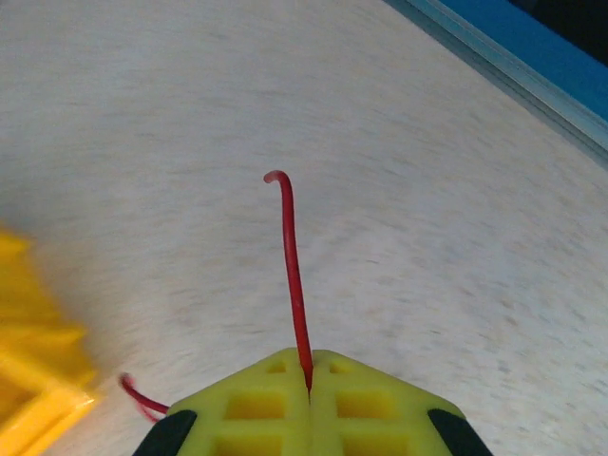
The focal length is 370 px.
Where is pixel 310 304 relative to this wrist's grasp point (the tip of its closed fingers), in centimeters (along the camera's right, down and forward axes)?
(0.2, 1.1, 14.1)

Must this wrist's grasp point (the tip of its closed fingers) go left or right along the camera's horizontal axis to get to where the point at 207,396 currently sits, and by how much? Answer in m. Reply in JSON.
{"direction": "left", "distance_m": 0.020}

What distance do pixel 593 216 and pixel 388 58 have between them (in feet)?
0.56

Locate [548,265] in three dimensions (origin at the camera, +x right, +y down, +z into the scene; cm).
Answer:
(14.1, 2.0, 21.4)

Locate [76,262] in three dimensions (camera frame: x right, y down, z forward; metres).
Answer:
(-0.171, 0.023, 0.276)

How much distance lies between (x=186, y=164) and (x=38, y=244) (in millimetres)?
133

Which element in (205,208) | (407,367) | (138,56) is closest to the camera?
(407,367)

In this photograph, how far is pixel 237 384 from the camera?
0.07 meters

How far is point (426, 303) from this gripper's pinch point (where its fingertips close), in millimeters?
147

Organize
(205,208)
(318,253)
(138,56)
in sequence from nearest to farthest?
(318,253)
(205,208)
(138,56)

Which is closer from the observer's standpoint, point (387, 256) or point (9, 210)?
point (387, 256)

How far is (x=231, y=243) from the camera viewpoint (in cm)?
25.6

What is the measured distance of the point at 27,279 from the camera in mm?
271

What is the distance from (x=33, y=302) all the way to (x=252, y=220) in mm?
160

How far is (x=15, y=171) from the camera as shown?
1.021ft

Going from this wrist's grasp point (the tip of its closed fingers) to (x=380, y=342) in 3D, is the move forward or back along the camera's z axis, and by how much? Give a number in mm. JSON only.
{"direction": "forward", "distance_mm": 127}

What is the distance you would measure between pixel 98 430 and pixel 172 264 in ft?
0.38

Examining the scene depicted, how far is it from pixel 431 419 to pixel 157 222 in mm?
250

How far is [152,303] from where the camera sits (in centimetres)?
25.5

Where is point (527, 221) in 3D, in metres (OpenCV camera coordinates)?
(0.134, -0.006, 0.222)

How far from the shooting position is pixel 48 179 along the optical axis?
11.90 inches

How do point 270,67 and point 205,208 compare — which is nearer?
point 205,208

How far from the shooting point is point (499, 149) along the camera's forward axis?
23.7cm

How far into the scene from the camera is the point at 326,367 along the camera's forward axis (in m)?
0.08

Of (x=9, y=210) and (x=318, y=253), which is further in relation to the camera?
(x=9, y=210)

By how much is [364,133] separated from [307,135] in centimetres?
4.0

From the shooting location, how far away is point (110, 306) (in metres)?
0.26
